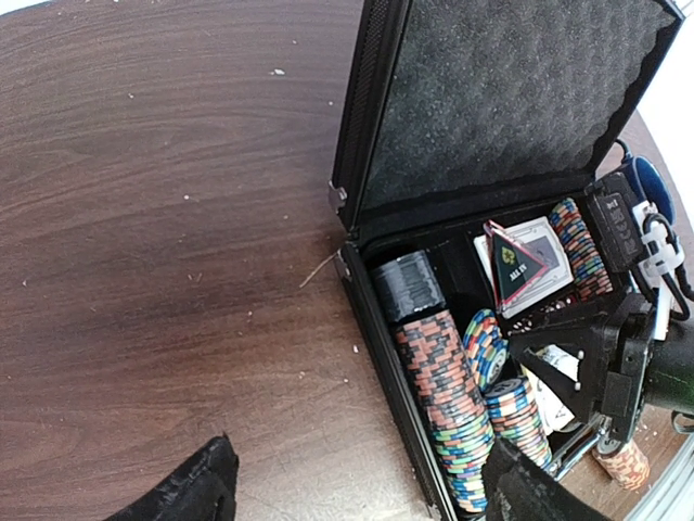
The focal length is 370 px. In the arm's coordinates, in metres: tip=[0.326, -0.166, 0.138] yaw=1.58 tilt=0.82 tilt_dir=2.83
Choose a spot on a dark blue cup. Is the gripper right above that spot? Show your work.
Dark blue cup: pixel (650, 179)
Spot straight below the gripper: (293, 424)
Gap right in the image ~ 0.366 m
Gap up in the image ~ 0.225 m
Image right, in the arm's axes = (cos(yaw), sin(yaw)) = (cos(1.58), sin(1.58)) = (-0.009, 1.000)
Image up, in the arm's axes = (-sin(yaw), cos(yaw)) = (-1.000, -0.009)
Move = gap right * image right + gap up * image up = 0.366 * (-0.009, 1.000) + 0.225 * (-1.000, -0.009) = (-0.228, 0.364) m
New position = tip + move = (0.326, -0.166) + (-0.228, 0.364) = (0.098, 0.198) m
Distance to move = sqrt((-0.228)**2 + 0.364**2) = 0.430 m
Lined up (within 0.02 m)? 0.430 >= 0.02, so no
